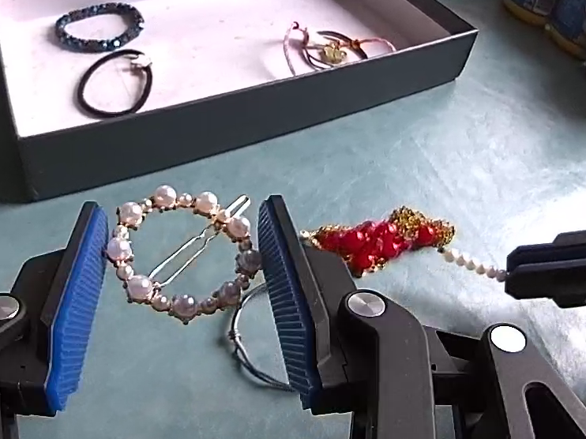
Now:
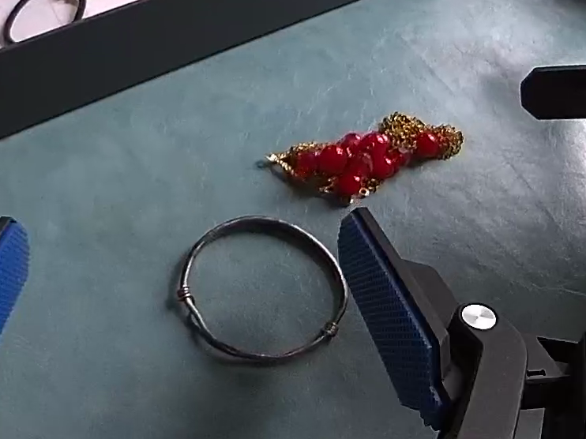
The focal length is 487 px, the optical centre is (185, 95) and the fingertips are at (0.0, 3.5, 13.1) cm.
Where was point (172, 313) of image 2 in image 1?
[222, 347]
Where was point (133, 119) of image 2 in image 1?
[194, 188]
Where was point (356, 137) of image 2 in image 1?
[372, 225]
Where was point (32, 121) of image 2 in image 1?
[109, 180]
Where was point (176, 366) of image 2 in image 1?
[223, 387]
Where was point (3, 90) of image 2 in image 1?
[92, 154]
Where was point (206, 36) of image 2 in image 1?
[260, 127]
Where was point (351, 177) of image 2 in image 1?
[365, 255]
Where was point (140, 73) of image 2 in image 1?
[203, 151]
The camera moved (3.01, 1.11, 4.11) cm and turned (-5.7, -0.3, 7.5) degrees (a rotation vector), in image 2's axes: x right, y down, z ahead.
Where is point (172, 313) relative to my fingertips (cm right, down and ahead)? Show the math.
Same point in image 1: (222, 347)
Lens distortion: too large to triangulate
Estimated depth ≈ 13.4 cm
Right of the camera ≈ -0.4 cm
Down from the camera ≈ 6.4 cm
From the fingertips = (right, down, depth) - fingertips = (-0.4, 6.4, 13.4) - (0.0, 3.5, 13.1) = (-0.4, 2.9, 0.3) cm
Would closing now pinch that exact spot? no
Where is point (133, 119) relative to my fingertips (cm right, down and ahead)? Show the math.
Same point in image 1: (194, 188)
Lens distortion: small
Without the rotation = (194, 188) rotated by (5.7, 0.3, -7.5) degrees = (205, 137)
Parallax in x = 205 - 133 = 72 px
Pixels from centre = 205 - 185 = 20 px
Depth = (focal length × move right - pixels from centre × move ahead) / parallax = (487 × 3.01 - 20 × 4.11) / 72 = (1465.87 - 82.2) / 72 = 1383.67 / 72 = 19.2 cm
Right of the camera = (x - centre x) × depth / focal length = (133 - 185) × 19.2 / 487 = -2.1 cm
Down from the camera = (y - centre y) × depth / focal length = (119 - 95) × 19.2 / 487 = 0.9 cm
From the fingertips = (right, down, depth) - fingertips = (-2.1, 0.9, 19.2) - (0.0, 3.5, 13.1) = (-2.1, -2.6, 6.1) cm
Would closing now pinch that exact spot? no
